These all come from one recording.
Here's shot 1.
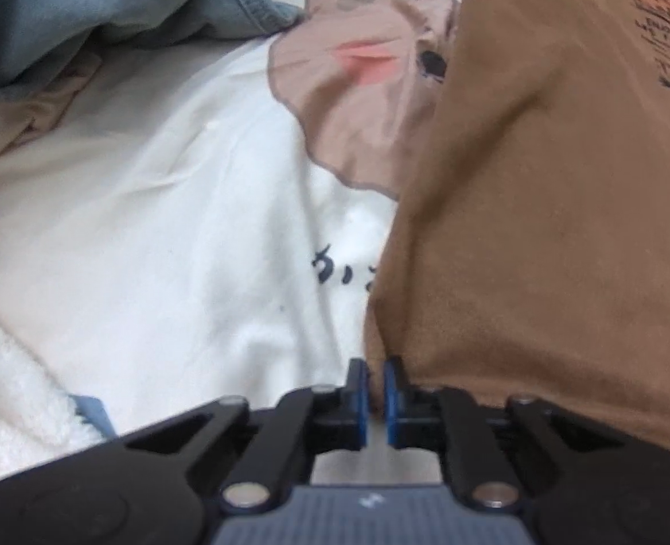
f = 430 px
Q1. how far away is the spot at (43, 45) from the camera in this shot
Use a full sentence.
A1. The photo places the spot at (43, 45) at a depth of 13.2 cm.

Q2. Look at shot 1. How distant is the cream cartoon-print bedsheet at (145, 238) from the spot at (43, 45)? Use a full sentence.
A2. The segment joining the spot at (43, 45) and the cream cartoon-print bedsheet at (145, 238) has a length of 10.3 cm.

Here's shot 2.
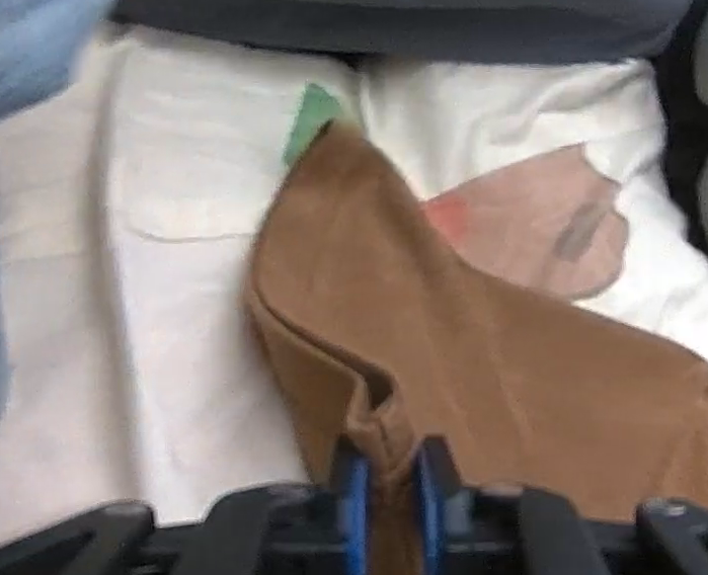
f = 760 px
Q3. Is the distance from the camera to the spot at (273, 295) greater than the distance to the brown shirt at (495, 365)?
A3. no

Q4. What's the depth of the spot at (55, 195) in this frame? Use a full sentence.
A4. In camera coordinates, the spot at (55, 195) has a depth of 20.3 cm.

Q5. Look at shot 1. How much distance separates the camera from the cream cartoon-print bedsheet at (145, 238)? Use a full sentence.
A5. The distance from the camera to the cream cartoon-print bedsheet at (145, 238) is 16.4 cm.

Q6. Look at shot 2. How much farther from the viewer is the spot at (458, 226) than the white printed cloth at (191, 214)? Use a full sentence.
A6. The additional distance from the camera to the spot at (458, 226), beyond the white printed cloth at (191, 214), is 8.8 cm.

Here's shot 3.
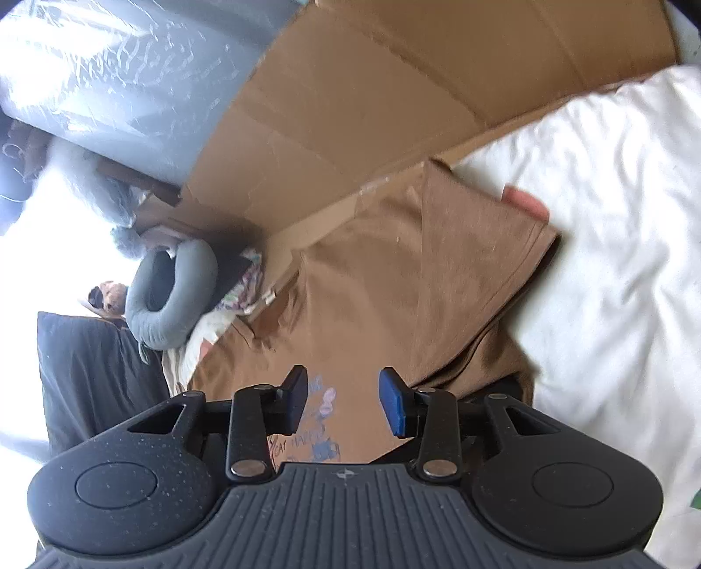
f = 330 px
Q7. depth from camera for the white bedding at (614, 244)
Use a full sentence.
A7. The photo places the white bedding at (614, 244) at a depth of 15.3 cm.

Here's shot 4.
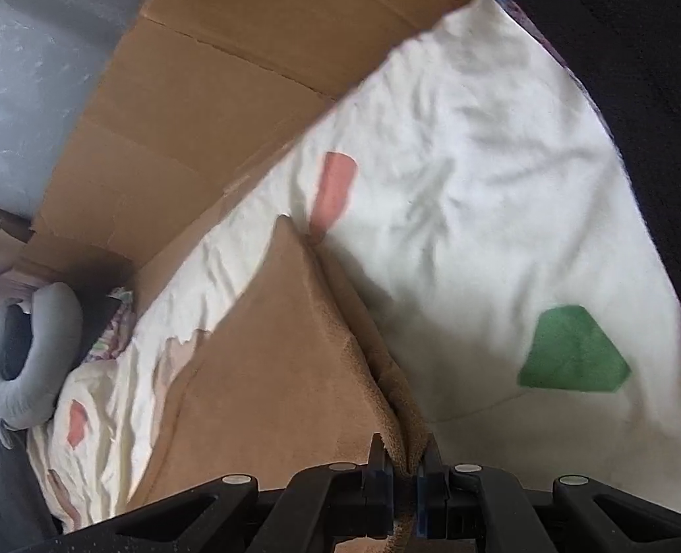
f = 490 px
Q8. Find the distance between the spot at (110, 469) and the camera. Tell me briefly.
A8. The depth of the spot at (110, 469) is 57.8 cm.

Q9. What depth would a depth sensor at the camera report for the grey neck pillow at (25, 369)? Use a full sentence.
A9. The grey neck pillow at (25, 369) appears at a camera distance of 67.6 cm.

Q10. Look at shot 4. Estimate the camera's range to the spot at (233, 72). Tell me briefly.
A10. The spot at (233, 72) is at a depth of 43.1 cm.

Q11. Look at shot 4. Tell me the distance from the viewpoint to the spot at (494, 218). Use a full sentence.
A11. Relative to the camera, the spot at (494, 218) sits at a depth of 25.2 cm.

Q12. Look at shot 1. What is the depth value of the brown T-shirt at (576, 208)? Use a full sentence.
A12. The brown T-shirt at (576, 208) lies at roughly 17.7 cm from the camera.

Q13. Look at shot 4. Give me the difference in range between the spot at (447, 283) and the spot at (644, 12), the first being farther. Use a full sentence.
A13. Seen from the camera, the spot at (447, 283) lies further off than the spot at (644, 12) by about 14.8 cm.

